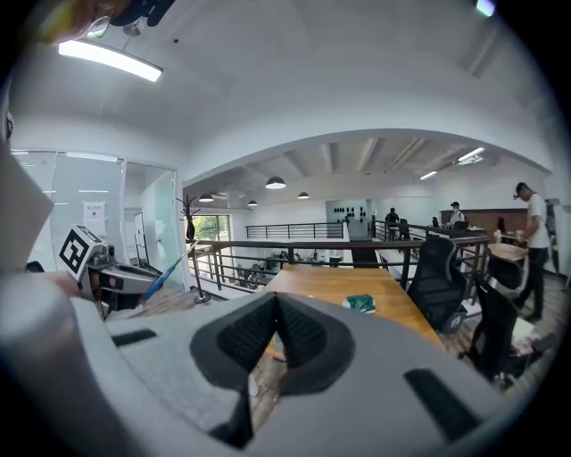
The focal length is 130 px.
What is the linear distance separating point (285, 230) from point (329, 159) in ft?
12.262

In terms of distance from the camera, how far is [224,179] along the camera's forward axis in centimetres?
508.7

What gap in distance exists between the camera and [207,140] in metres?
1.906

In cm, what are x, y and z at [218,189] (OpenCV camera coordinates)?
(-244.8, -150.7, 491.9)

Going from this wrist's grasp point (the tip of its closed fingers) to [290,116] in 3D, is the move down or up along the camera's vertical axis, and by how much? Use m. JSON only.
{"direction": "up", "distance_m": 1.397}

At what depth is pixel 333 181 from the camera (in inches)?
225.84

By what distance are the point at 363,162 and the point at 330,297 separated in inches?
216.06

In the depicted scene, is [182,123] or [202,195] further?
[202,195]

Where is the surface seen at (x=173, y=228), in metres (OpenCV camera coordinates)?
(-1.932, 0.000, 2.067)

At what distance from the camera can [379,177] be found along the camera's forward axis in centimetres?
498.2

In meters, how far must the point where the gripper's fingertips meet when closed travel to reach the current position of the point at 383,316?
0.778

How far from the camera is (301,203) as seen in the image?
246.76 inches

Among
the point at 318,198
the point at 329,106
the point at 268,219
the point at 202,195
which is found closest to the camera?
the point at 329,106

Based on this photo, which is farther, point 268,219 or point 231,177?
point 268,219

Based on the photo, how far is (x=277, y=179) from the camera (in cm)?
308.1

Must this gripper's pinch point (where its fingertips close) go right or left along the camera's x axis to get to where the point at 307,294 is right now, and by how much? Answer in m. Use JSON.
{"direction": "right", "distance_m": 0.186}

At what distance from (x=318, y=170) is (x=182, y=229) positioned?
17.990 feet

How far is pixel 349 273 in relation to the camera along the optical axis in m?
1.072

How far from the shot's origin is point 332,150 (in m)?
4.038

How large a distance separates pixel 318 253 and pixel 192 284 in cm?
487.4

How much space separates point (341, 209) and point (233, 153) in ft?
18.705

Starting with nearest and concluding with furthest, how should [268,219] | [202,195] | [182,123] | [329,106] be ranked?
[329,106], [182,123], [202,195], [268,219]

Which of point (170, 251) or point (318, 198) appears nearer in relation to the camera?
point (170, 251)

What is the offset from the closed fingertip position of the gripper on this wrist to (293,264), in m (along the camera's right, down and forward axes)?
(0.142, 0.343, 1.316)

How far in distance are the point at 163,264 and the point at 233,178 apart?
13.281ft

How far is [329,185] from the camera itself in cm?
580.7

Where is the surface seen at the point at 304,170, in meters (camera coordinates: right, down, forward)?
(1.032, -2.486, 5.465)
